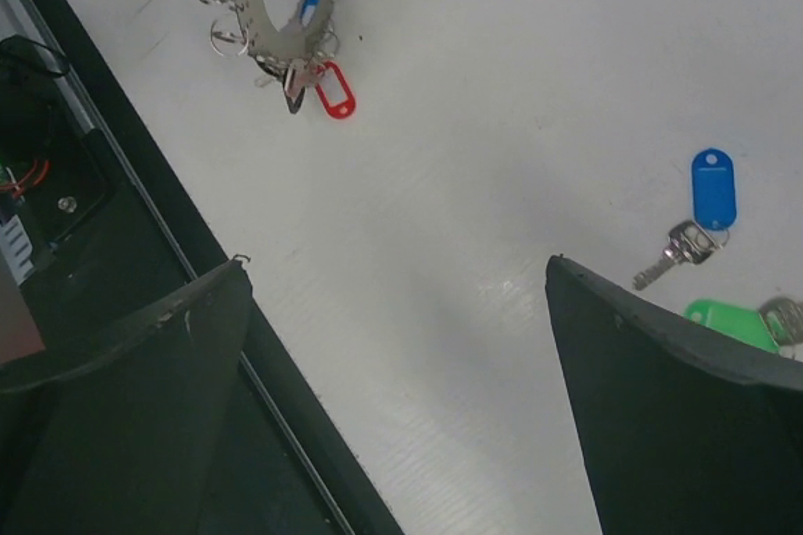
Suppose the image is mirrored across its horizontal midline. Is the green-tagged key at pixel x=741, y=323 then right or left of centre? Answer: Right
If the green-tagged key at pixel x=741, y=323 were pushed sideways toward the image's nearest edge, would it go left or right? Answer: Right
